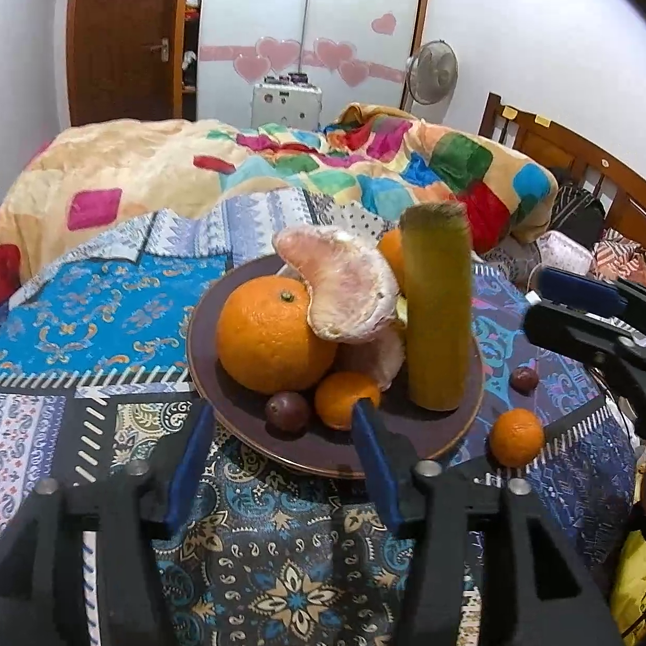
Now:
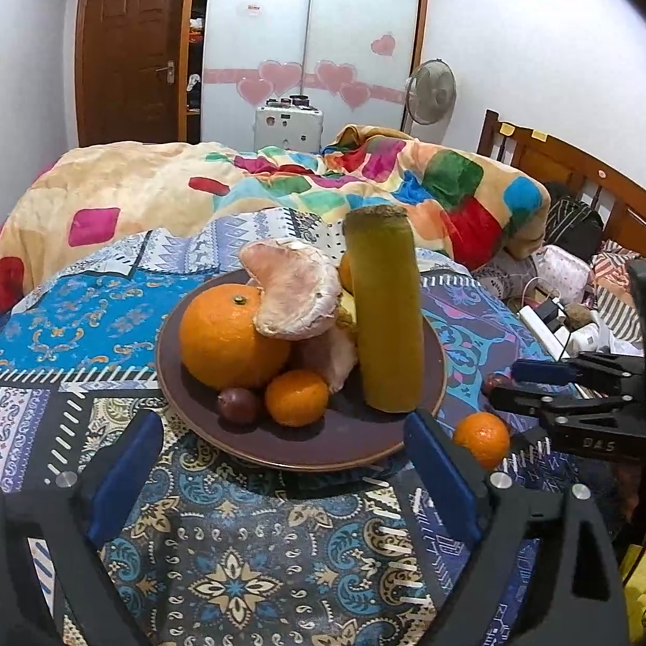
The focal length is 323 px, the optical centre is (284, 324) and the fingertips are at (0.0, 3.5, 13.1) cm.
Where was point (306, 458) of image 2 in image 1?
[361, 462]
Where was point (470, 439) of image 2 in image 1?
[511, 436]
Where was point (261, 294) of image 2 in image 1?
[308, 290]
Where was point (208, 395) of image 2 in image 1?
[251, 400]
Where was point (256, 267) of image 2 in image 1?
[297, 259]
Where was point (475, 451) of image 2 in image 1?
[514, 448]
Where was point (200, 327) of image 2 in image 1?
[246, 328]
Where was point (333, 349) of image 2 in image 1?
[382, 348]
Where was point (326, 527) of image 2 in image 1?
[381, 530]
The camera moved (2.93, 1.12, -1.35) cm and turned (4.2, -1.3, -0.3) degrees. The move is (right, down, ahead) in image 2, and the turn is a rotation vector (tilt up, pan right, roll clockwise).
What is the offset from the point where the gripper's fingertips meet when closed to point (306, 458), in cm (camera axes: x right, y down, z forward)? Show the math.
Match in image 1: (361, 462)
Lens distortion: too large to triangulate
Depth ~ 14.8 cm
Right of the camera ~ 1.1 cm
Down from the camera ~ 6.6 cm
From the fingertips = (right, down, depth) - fingertips = (1.1, 6.6, 14.8) - (0.0, 3.5, 13.1) = (1.1, 3.1, 1.7) cm
If I closed now, would that point be between the fingertips? no
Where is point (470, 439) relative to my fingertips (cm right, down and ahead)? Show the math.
Match in image 1: (511, 436)
Lens distortion: too large to triangulate
Depth ~ 14.7 cm
Right of the camera ~ 10.2 cm
Down from the camera ~ 6.3 cm
From the fingertips = (right, down, depth) - fingertips = (10.2, 6.3, 14.7) - (0.0, 3.5, 13.1) = (10.2, 2.8, 1.6) cm
If I closed now, would that point be between the fingertips? no
